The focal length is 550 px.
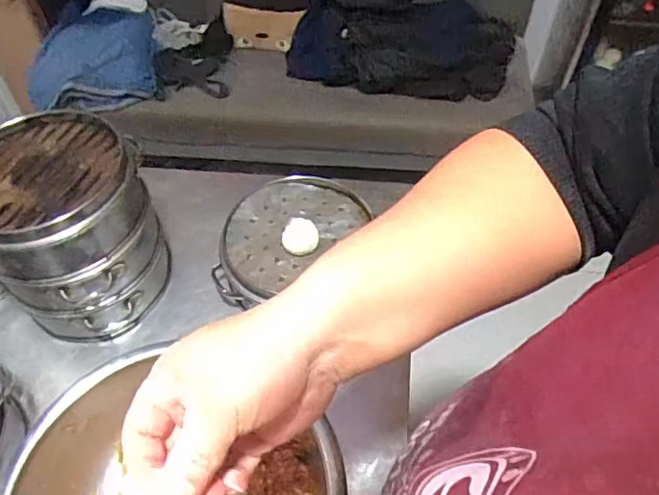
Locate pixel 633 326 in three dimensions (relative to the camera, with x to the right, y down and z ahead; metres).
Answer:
(0.122, 0.032, 0.228)

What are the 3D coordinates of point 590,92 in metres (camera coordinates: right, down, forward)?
(0.148, -0.088, 0.323)

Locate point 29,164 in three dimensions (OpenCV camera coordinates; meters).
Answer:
(-0.338, -0.094, 0.606)

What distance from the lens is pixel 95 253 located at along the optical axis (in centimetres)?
57.6

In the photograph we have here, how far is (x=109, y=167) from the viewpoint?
1.934ft

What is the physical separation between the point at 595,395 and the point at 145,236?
1.787 feet

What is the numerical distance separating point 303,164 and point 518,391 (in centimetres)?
156.7

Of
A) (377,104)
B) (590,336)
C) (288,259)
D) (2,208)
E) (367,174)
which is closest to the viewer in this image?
(590,336)

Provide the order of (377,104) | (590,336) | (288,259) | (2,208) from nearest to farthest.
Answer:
1. (590,336)
2. (2,208)
3. (288,259)
4. (377,104)

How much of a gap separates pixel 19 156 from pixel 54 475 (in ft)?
1.140

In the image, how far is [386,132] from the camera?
1.654 meters

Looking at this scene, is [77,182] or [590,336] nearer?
[590,336]

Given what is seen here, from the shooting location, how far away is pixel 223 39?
1.908m

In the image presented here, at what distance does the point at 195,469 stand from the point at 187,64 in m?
1.833

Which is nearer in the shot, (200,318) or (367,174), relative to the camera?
(200,318)

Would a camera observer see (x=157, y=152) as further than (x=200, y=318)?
Yes

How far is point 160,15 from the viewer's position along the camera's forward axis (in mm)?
2021

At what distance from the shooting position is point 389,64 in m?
1.628

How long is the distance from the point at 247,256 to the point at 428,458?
41.0 cm

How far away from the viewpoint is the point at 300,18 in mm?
1758

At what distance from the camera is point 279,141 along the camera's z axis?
171.7 centimetres

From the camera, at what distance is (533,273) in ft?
1.105

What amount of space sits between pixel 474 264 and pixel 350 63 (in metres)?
1.574
